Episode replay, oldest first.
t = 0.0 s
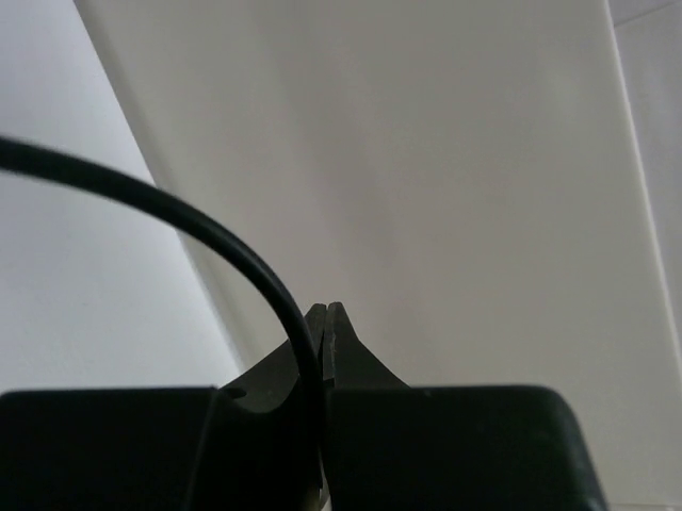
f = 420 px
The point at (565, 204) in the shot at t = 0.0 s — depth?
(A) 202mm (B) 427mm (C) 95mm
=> B
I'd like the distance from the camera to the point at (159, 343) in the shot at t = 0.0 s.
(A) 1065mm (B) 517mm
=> B
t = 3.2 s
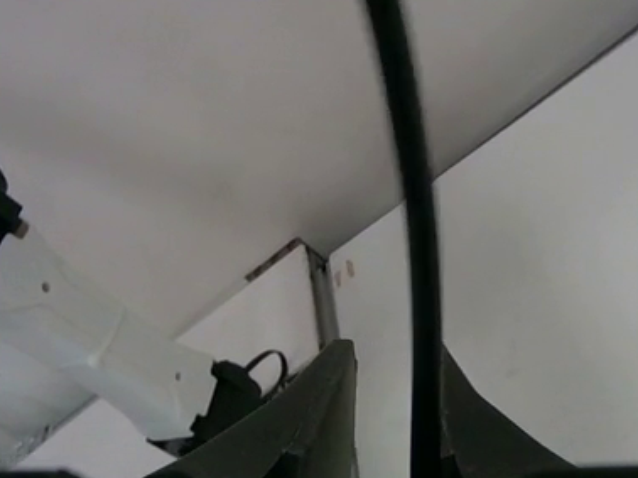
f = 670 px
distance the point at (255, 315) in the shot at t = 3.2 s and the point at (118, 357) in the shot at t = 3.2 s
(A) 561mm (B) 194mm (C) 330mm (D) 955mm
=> C
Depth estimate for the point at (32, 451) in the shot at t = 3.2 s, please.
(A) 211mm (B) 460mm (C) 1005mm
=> C
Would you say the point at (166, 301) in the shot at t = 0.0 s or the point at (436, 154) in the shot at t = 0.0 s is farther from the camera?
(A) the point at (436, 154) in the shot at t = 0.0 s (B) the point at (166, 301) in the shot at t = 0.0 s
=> B
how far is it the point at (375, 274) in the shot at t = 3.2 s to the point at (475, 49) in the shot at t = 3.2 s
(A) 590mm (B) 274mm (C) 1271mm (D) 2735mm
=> B
